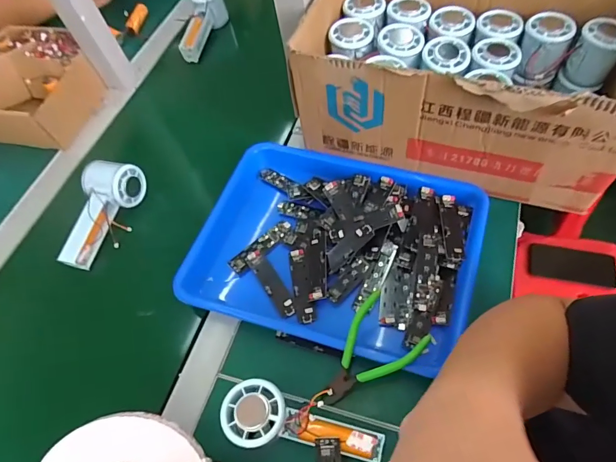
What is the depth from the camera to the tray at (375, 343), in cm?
48.0
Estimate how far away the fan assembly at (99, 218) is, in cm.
52.1
